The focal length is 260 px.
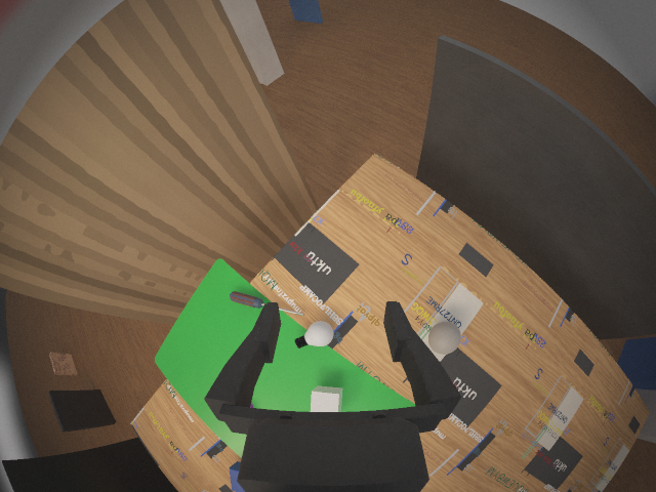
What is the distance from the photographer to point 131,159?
14.49 inches

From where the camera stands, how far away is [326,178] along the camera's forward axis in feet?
4.015

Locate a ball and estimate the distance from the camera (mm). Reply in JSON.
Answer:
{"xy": [444, 337], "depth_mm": 251}

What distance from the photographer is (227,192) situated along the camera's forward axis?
0.628 m

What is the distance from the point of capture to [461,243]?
1.045 ft

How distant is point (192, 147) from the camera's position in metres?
0.463

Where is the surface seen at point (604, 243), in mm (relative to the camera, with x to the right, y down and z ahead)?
(542, -5, 296)

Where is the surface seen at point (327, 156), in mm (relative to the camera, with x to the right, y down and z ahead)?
(-3, -460, 1269)

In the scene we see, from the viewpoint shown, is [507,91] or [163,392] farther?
[163,392]

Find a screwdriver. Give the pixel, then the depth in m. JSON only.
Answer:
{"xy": [254, 301], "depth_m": 0.330}

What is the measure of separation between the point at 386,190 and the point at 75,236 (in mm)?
595

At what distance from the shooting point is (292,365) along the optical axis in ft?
1.009

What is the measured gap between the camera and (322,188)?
1211mm

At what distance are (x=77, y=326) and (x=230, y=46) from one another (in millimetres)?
2248

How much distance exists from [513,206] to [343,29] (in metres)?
2.286

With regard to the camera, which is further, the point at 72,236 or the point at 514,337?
the point at 72,236

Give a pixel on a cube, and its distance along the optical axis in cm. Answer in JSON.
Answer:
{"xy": [326, 399], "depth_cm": 25.8}

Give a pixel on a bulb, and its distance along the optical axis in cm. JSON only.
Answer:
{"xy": [316, 335], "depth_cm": 28.5}

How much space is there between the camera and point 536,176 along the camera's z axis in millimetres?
364

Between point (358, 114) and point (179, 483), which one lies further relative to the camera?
point (358, 114)

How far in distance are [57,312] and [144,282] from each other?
7.287ft
